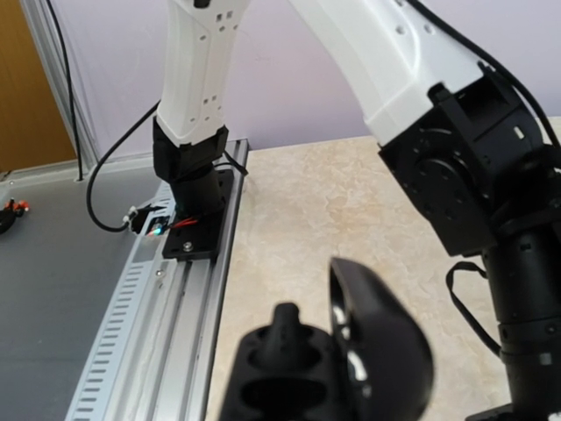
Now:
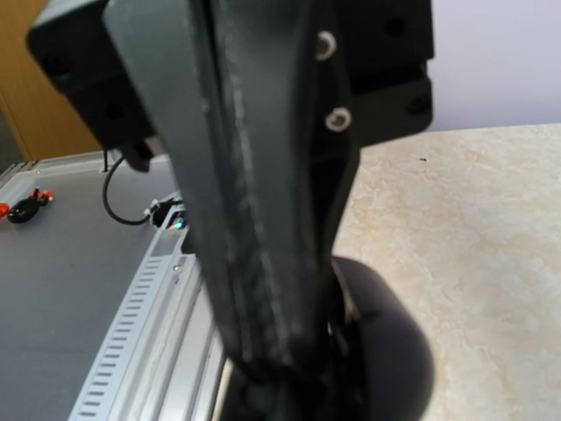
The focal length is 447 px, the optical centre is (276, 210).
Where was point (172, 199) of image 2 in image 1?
[149, 205]
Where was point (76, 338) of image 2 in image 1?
[64, 347]
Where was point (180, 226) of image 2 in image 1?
[159, 232]
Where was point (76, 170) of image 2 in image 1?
[51, 180]
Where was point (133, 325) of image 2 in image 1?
[120, 331]
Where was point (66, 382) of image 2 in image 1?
[57, 391]
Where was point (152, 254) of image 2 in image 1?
[133, 261]
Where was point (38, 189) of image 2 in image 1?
[13, 200]
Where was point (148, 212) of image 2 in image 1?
[127, 219]
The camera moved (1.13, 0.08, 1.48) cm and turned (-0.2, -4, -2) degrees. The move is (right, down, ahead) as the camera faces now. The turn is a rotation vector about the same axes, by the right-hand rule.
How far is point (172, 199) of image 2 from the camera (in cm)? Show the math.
In image 1: (149, 205)
Lens distortion: small
Corrected for the turn = (149, 205) rotated by (0.2, 4, 2) degrees = (182, 200)
Shift in x = 182 - 172 = 10 px
Pixels from centre = 182 - 276 = -94 px
Depth = (focal length * move right - pixels from centre * move ahead) / shift = (447 * 1.13 - (-94) * 1.48) / 10 = (505.11 - (-139.12)) / 10 = 644.23 / 10 = 64.4 cm
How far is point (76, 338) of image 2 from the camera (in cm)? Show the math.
In image 1: (64, 347)
Lens distortion: too large to triangulate
Estimated depth ~ 43.6 cm
